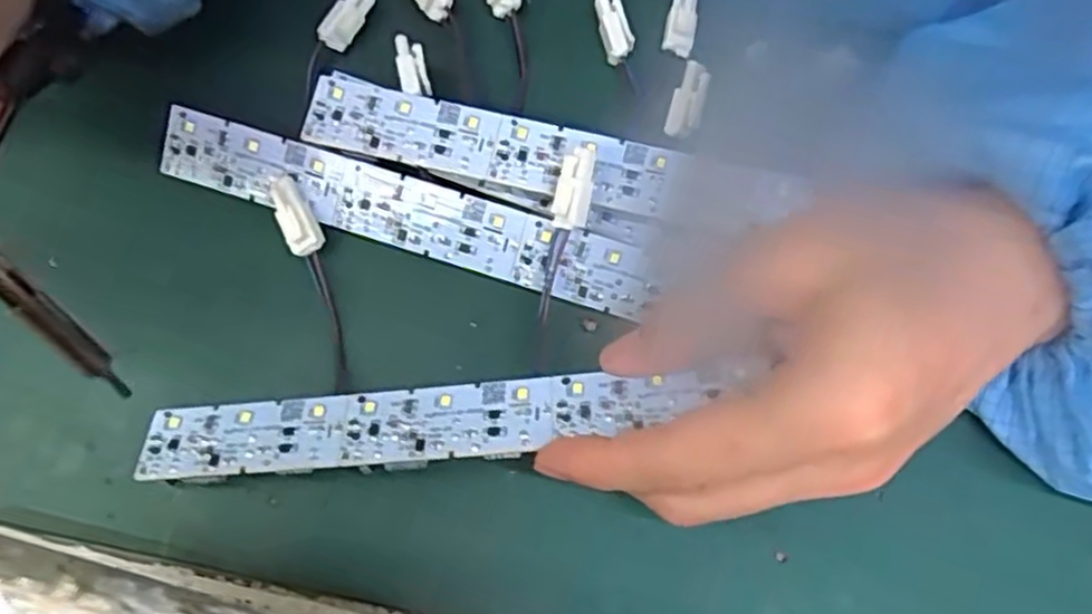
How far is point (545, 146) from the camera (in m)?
0.256
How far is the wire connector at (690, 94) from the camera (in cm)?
27.1
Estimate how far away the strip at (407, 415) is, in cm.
23.6
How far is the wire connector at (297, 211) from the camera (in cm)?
26.4
